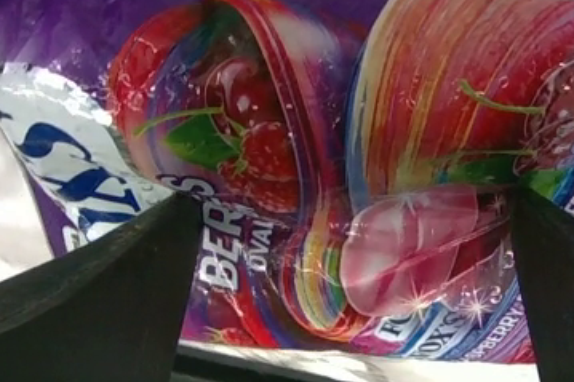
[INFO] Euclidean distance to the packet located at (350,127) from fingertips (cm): 3.6
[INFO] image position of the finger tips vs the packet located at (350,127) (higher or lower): lower
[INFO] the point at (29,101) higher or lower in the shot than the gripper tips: higher
